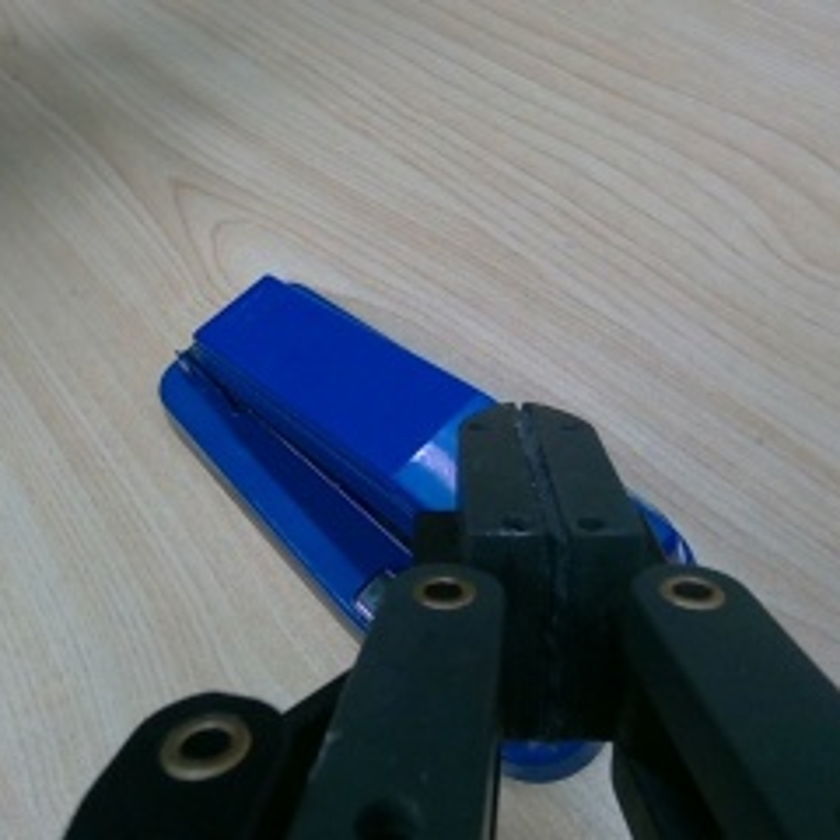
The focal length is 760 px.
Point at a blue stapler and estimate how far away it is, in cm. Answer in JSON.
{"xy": [313, 411], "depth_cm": 16.2}
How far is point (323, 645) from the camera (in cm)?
15.9
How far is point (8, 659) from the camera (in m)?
0.167
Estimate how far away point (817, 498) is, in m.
0.160
